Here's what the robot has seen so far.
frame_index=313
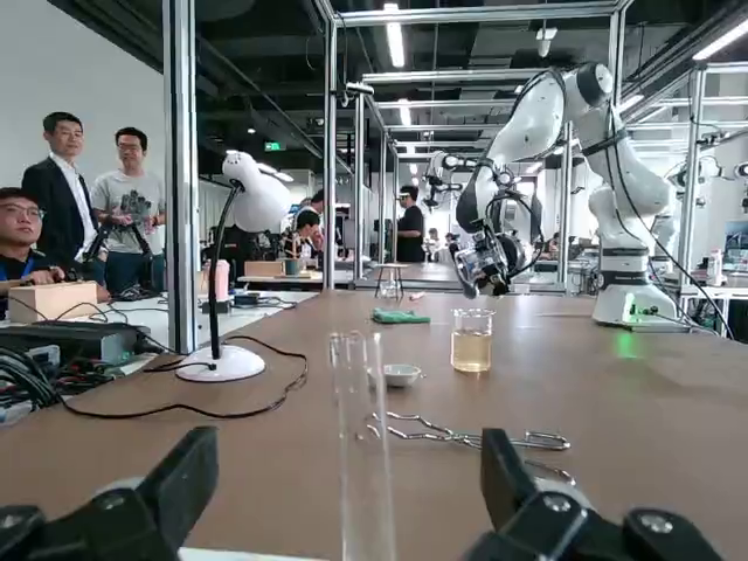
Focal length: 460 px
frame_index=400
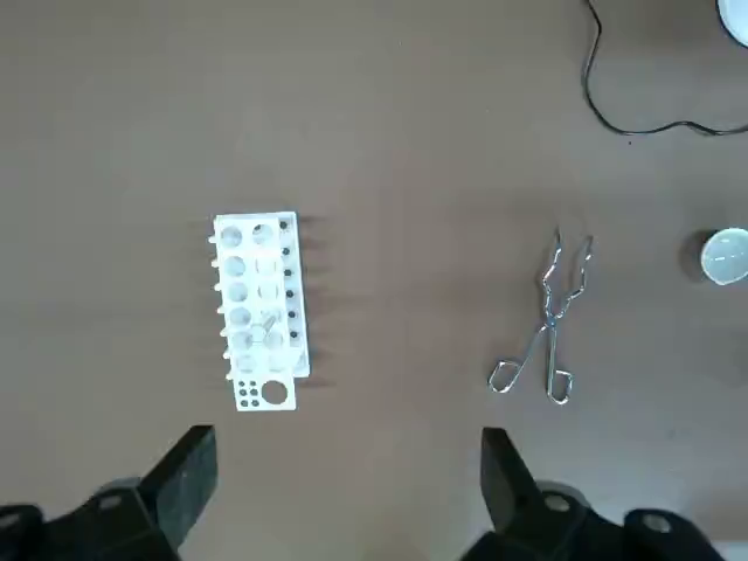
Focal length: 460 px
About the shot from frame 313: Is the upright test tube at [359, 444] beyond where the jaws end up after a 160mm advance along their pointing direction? Yes
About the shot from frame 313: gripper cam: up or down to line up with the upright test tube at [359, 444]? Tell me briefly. Down, as the camera sees it.
